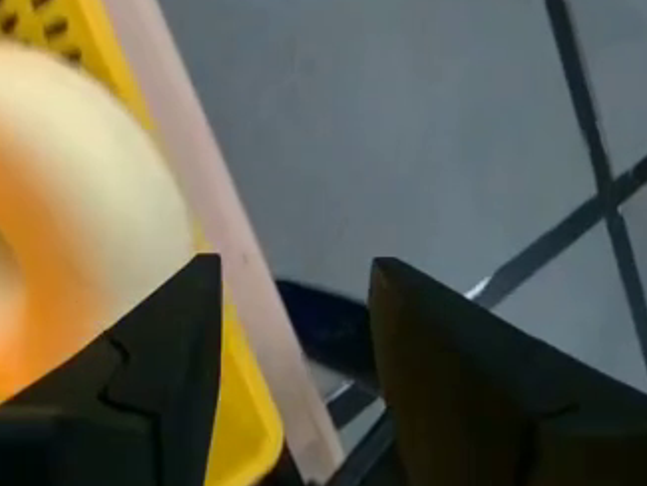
Q1. Which way should you move, and how far in each direction, so you point directly at the pale orange donut?
A1. 2.2in left; 0.1in up

Q2. Determine the axial distance between the fingertips and the pale orange donut.
A2. roughly 0.7in

